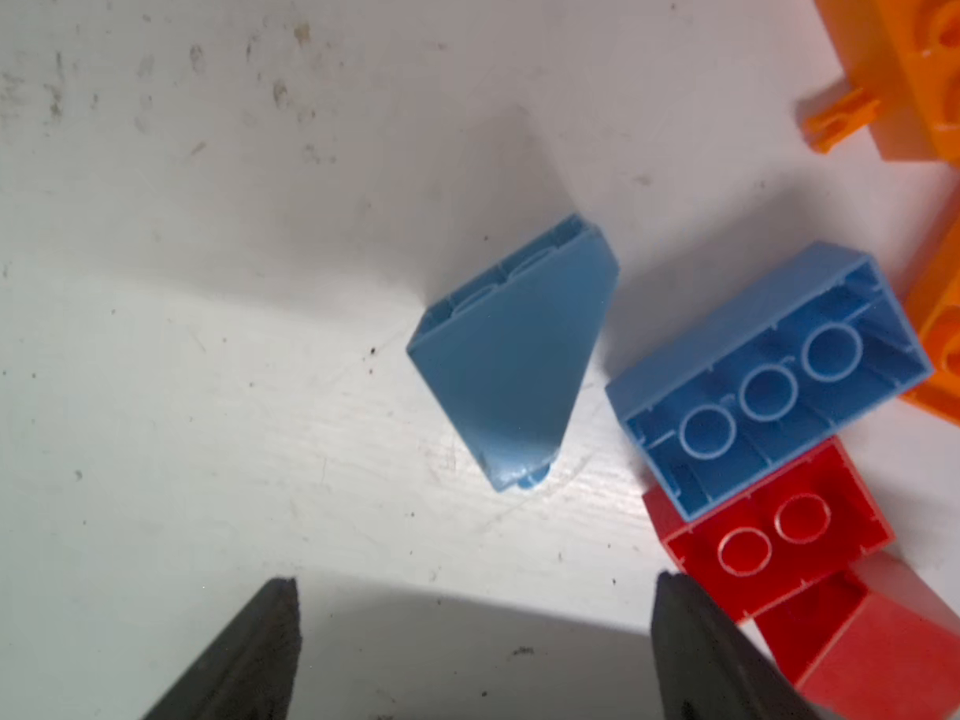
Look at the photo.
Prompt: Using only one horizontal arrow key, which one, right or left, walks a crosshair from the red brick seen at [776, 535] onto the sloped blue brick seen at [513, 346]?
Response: Left

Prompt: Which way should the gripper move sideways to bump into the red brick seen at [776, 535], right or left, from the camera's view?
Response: Right

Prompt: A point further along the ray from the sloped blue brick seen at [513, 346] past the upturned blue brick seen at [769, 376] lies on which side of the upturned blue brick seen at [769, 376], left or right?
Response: Right

